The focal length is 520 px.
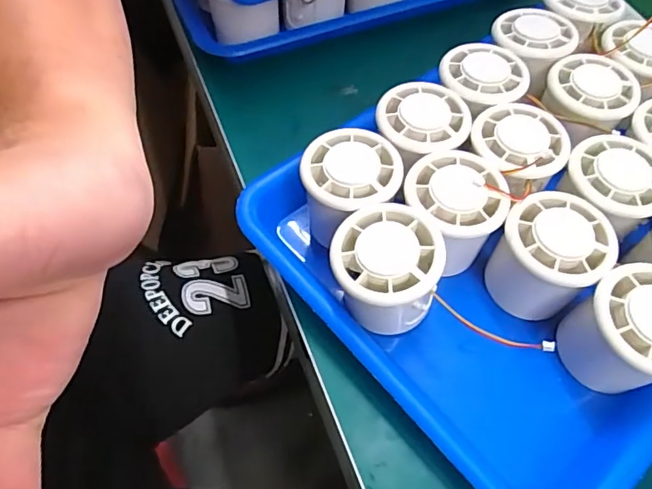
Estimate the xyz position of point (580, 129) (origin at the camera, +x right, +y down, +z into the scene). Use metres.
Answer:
(0.164, -0.074, 0.332)

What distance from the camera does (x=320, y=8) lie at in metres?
0.415

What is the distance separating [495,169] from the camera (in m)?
0.293

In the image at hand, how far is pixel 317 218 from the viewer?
0.293 m

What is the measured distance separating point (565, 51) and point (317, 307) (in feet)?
0.794

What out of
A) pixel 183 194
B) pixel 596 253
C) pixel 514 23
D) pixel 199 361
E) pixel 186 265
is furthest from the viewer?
pixel 183 194

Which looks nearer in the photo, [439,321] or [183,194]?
[439,321]

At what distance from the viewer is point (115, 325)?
481 mm

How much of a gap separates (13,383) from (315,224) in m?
0.180

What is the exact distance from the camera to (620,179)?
29.2 cm

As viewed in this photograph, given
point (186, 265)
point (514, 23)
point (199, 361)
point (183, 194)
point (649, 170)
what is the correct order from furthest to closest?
point (183, 194) > point (186, 265) > point (199, 361) > point (514, 23) > point (649, 170)

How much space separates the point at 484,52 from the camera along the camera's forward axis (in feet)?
1.140

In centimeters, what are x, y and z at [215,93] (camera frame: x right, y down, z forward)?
(-8.6, -11.6, 40.4)

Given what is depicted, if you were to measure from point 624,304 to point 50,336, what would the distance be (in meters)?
0.245

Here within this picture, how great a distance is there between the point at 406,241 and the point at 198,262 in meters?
0.335

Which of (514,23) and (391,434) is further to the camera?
(514,23)

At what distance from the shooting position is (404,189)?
0.942ft

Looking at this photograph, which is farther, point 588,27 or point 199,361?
point 199,361

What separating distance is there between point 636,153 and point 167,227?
75.5 cm

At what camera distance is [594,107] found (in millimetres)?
325

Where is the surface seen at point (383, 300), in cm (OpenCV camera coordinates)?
(2.8, 2.7, 25.0)

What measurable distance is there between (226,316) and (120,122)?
0.364 m

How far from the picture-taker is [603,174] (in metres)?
0.293
